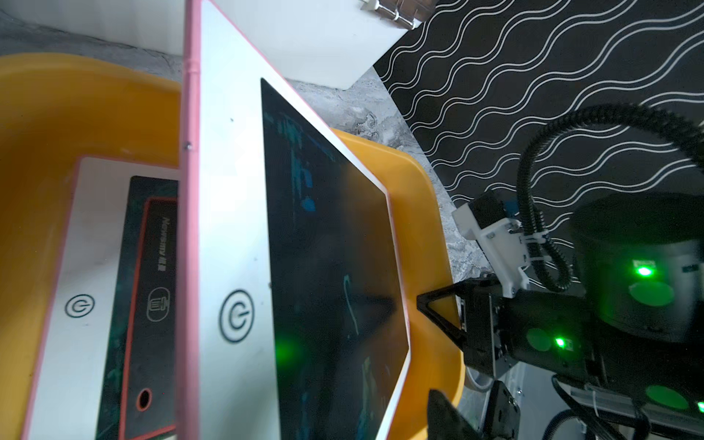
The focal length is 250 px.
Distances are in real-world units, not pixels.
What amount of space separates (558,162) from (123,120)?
1.677 ft

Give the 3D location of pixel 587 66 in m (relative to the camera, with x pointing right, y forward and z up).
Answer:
(0.301, 0.305, 0.167)

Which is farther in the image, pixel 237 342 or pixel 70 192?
pixel 70 192

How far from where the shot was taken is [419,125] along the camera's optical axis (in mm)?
476

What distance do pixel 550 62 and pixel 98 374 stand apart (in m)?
0.527

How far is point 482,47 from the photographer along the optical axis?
361mm

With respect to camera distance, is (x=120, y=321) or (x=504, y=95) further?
(x=504, y=95)

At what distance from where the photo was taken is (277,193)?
3.63 inches

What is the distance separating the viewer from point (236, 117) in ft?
0.254

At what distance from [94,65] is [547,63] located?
461 millimetres

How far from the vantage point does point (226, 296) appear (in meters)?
0.062

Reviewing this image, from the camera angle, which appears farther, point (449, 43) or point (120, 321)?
point (449, 43)

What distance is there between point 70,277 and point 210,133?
15.2 cm

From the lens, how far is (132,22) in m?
0.181

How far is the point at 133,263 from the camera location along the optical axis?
0.157 metres

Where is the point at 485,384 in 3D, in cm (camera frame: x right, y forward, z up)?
(21.3, 37.7, -25.1)

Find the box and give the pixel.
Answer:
(57, 114)

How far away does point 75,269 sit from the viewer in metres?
0.141
